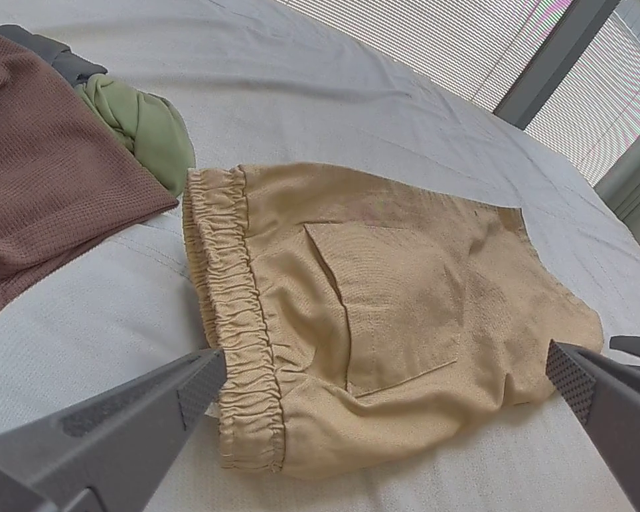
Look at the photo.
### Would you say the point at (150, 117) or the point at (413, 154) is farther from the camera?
point at (413, 154)

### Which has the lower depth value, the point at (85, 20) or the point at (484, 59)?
point at (85, 20)

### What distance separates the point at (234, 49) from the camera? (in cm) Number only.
47.6

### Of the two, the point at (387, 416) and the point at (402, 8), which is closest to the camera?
point at (387, 416)

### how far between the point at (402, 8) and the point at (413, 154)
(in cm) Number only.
81.2

